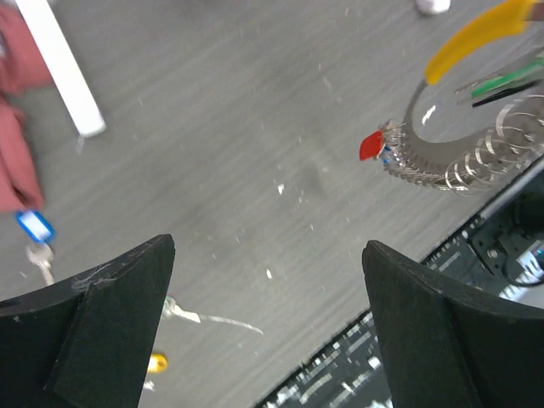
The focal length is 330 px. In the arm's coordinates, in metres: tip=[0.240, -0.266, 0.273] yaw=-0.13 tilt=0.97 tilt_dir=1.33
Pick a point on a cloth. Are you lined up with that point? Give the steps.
Cloth: at (23, 68)
Spot straight below the gripper: (234, 234)
Error right in the picture: about -0.232 m
Error up in the picture: about 0.175 m
Picture right, in the arm's axes = (cos(yaw), sin(yaw)) = (cos(-0.13), sin(-0.13)) = (0.992, -0.130)
Picture up, in the arm's axes = (-sin(yaw), cos(yaw)) = (0.130, 0.992)
Move = error right * picture right + error up * picture up = -0.232 * (0.992, -0.130) + 0.175 * (0.130, 0.992) = (-0.207, 0.204) m
Goal = tip + move = (0.240, -0.266) + (-0.207, 0.204) = (0.033, -0.062) m
Length of the move = sqrt((-0.207)^2 + 0.204^2) = 0.291 m
Lined up (within 0.02 m)? 0.291 >= 0.02, so no
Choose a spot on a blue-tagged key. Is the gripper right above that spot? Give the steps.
Blue-tagged key: at (31, 221)
Spot straight below the gripper: (234, 234)
Error right in the picture: about -0.224 m
Error up in the picture: about 0.012 m
Picture right, in the arm's axes = (cos(yaw), sin(yaw)) = (cos(-0.13), sin(-0.13)) = (0.992, -0.130)
Picture up, in the arm's axes = (-sin(yaw), cos(yaw)) = (0.130, 0.992)
Move = error right * picture right + error up * picture up = -0.224 * (0.992, -0.130) + 0.012 * (0.130, 0.992) = (-0.221, 0.041) m
Goal = tip + move = (0.240, -0.266) + (-0.221, 0.041) = (0.019, -0.225) m
Length of the move = sqrt((-0.221)^2 + 0.041^2) = 0.225 m
Lined up (within 0.02 m)? 0.225 >= 0.02, so no
